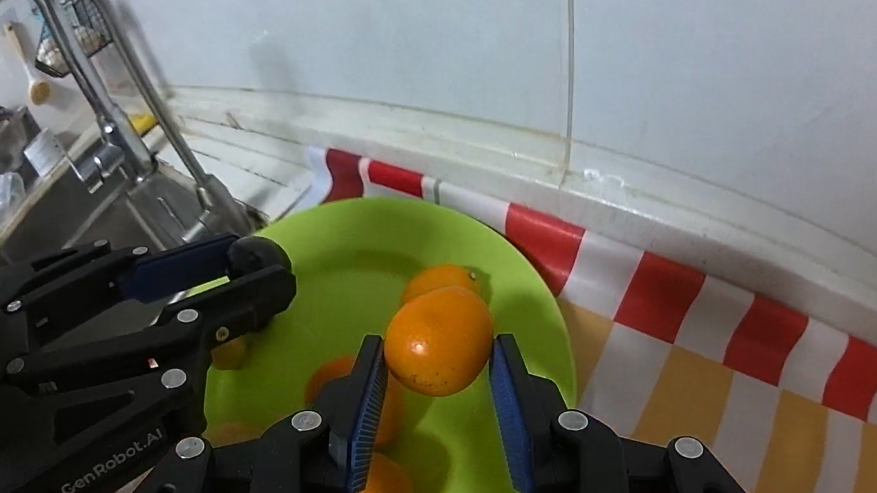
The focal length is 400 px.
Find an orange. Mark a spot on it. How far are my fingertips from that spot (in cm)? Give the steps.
Where the fingertips would meet: pixel (441, 348), depth: about 12.9 cm
Orange: pixel (441, 339), depth: about 10.6 cm
Ahead = object depth - fingertip depth = 10.6 - 12.9 = -2.3 cm
Right of the fingertips: about 0.0 cm
Down from the fingertips: about -0.9 cm
Total distance = sqrt(ahead^2 + right^2 + down^2) = sqrt((-2.3)^2 + 0.0^2 + (-0.9)^2) = 2.5 cm
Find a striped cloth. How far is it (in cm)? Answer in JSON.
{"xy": [723, 376], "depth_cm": 14.4}
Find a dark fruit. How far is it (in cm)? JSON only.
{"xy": [259, 252], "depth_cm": 14.5}
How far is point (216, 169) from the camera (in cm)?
34.3
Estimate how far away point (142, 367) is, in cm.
8.2
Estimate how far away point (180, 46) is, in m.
0.317
